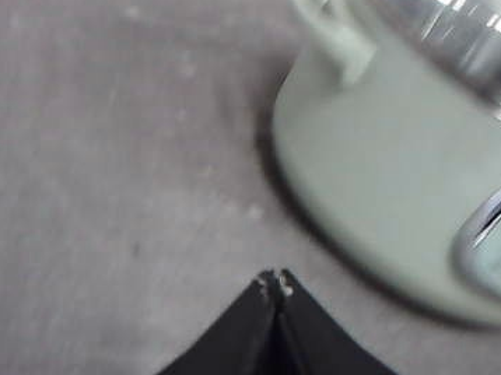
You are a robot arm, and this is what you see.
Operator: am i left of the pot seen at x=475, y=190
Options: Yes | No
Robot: Yes
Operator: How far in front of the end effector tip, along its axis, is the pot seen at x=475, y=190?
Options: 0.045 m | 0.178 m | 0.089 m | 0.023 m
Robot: 0.178 m
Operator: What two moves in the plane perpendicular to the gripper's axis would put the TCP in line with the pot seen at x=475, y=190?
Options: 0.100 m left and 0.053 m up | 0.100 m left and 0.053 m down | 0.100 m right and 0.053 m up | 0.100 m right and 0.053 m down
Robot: 0.100 m right and 0.053 m down
